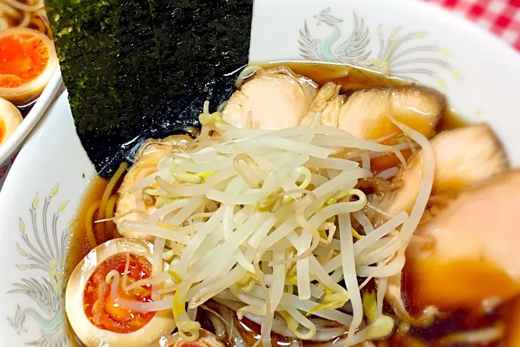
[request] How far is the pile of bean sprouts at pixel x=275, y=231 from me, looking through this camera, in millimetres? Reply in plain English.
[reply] The pile of bean sprouts at pixel x=275, y=231 is at a depth of 305 millimetres.
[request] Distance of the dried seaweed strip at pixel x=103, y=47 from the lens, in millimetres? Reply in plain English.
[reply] The distance from the camera to the dried seaweed strip at pixel x=103, y=47 is 344 millimetres.
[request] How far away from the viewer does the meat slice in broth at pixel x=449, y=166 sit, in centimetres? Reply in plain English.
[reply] The meat slice in broth at pixel x=449, y=166 has a depth from the camera of 33.7 centimetres.
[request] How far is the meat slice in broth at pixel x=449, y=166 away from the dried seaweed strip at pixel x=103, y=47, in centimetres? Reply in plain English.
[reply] The dried seaweed strip at pixel x=103, y=47 lies at a distance from the meat slice in broth at pixel x=449, y=166 of about 15.2 centimetres.
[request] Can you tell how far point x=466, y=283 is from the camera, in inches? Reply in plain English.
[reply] Point x=466, y=283 has a depth from the camera of 12.7 inches.
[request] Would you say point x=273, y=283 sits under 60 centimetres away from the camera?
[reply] yep
